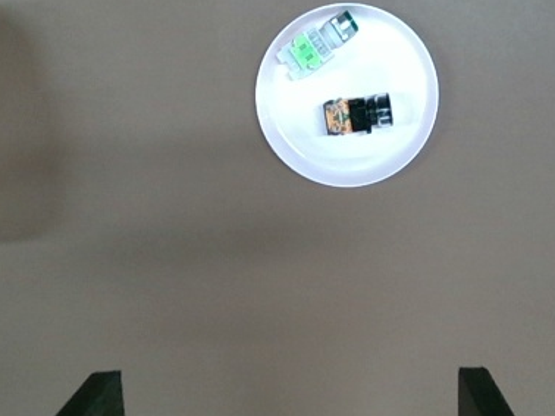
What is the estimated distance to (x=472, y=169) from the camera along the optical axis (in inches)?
22.94

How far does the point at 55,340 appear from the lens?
697mm

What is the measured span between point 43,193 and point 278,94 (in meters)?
0.286

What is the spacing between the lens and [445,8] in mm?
546

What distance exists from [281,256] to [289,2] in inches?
10.65

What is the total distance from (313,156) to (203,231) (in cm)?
14.9

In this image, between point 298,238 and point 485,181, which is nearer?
point 485,181

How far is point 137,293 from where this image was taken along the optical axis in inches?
26.30

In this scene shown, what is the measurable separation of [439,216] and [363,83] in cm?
16.5

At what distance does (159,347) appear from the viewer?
682mm

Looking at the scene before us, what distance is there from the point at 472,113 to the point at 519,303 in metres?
0.217

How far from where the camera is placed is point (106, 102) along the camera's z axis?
61.8 centimetres

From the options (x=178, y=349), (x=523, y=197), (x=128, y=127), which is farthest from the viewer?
(x=178, y=349)

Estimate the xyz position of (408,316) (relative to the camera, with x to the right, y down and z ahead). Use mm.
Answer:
(147, 121, 632)

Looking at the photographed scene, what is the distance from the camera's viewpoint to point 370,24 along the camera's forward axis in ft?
1.814

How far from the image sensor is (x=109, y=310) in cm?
67.8

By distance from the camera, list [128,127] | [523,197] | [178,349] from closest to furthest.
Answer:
[523,197]
[128,127]
[178,349]

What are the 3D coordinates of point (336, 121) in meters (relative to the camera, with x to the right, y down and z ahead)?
(0.060, -0.087, 0.564)

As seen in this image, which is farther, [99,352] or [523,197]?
[99,352]

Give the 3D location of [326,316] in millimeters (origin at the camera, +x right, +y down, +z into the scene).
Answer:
(56, 121, 645)

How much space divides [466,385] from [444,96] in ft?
1.547

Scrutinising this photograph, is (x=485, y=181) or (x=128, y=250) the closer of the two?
(x=485, y=181)

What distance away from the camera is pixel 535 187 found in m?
0.578
